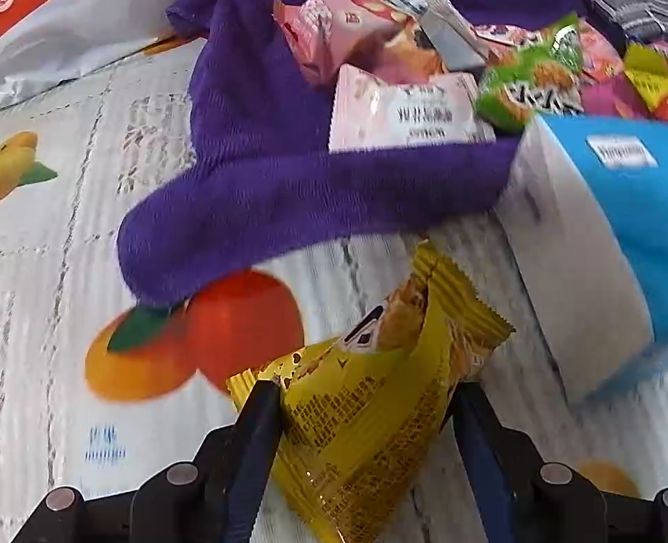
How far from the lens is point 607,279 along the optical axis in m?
0.105

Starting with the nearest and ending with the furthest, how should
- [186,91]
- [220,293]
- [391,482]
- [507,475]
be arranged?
1. [507,475]
2. [391,482]
3. [220,293]
4. [186,91]

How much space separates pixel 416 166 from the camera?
0.481 feet

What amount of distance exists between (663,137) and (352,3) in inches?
5.54

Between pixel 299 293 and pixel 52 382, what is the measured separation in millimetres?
104

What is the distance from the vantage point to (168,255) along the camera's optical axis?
0.145m

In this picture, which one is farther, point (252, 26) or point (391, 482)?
point (252, 26)

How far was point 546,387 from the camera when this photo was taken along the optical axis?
13.4 centimetres

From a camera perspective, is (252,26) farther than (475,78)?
Yes

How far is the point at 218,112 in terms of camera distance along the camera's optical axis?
0.533 feet

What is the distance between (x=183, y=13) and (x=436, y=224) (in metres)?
0.219

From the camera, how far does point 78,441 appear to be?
12.3 centimetres

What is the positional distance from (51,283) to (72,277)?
0.012 m

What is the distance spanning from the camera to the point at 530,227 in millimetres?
145

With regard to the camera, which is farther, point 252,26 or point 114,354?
point 252,26

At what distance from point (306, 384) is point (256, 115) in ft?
0.401

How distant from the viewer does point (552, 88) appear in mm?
164

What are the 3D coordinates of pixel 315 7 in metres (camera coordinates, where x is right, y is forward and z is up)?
(-0.010, 0.158, 0.113)

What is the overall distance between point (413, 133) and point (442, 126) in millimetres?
13

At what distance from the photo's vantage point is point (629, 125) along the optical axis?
0.404ft

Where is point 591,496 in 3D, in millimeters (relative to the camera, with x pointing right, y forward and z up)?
(48, 62, -43)

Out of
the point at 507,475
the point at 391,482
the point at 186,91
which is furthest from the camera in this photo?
the point at 186,91

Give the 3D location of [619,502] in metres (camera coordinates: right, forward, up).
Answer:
(0.058, 0.063, -0.047)
